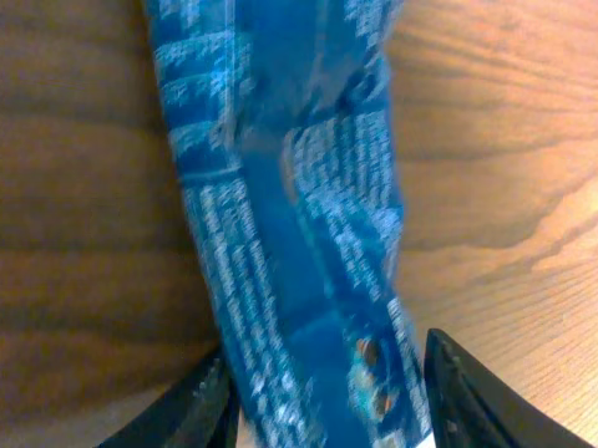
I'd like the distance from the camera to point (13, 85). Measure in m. Roughly 0.074 m.
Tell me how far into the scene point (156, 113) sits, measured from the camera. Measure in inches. That's 3.4 in.
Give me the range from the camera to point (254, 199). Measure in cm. The camera is 8.0 cm from point (254, 199).
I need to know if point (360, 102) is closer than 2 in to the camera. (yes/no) No
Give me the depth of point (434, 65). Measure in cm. Roughly 13.0 cm from the viewpoint.
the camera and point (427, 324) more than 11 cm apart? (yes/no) Yes
